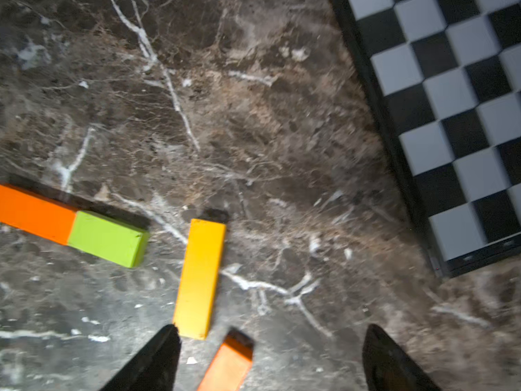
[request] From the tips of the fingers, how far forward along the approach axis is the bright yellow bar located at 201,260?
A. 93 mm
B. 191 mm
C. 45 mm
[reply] A
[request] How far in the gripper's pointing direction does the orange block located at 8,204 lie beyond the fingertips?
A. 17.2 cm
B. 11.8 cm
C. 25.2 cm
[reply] B
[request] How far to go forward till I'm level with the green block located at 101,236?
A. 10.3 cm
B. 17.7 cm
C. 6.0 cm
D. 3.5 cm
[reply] A
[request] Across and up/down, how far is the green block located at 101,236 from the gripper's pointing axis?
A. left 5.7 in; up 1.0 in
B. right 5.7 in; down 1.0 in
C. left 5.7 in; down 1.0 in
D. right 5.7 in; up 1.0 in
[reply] C
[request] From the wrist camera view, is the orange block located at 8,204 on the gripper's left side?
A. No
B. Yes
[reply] B
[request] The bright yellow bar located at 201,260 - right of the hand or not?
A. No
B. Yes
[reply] A
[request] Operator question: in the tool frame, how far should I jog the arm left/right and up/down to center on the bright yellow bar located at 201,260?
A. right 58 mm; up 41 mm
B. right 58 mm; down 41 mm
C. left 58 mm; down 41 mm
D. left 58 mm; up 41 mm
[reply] C
